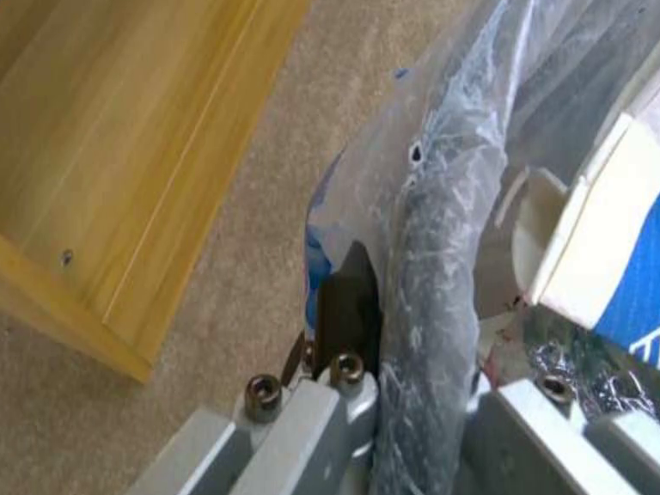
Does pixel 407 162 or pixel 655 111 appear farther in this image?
pixel 655 111

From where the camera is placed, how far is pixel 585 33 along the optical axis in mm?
128

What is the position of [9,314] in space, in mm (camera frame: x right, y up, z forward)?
(-357, -57, 467)

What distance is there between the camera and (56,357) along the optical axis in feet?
1.540

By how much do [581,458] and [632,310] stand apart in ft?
0.268

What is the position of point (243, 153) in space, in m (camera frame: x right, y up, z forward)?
(-0.109, 0.089, 0.537)

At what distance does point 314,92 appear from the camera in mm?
558

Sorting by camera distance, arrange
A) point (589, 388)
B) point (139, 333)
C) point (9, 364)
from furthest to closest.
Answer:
point (9, 364), point (139, 333), point (589, 388)

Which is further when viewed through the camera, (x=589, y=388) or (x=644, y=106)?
(x=589, y=388)

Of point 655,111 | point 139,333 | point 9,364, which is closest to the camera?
point 655,111

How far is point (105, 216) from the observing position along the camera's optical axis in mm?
412

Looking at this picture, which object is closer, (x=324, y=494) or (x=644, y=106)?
(x=324, y=494)

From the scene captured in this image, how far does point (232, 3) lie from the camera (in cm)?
51.3

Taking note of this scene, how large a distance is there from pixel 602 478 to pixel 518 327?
0.089 m

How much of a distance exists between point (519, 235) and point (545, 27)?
0.162 ft

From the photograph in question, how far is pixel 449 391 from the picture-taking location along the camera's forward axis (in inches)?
3.49

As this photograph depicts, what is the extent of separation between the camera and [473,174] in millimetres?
93

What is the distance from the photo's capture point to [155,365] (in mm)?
443

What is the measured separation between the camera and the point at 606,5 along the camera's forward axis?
0.125 meters

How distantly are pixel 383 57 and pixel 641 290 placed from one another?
0.479 meters

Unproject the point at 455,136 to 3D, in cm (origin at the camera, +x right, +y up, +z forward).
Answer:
(2.9, 1.9, 9.6)

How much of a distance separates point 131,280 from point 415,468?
1.216 ft

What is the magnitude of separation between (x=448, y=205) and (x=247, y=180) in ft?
1.474
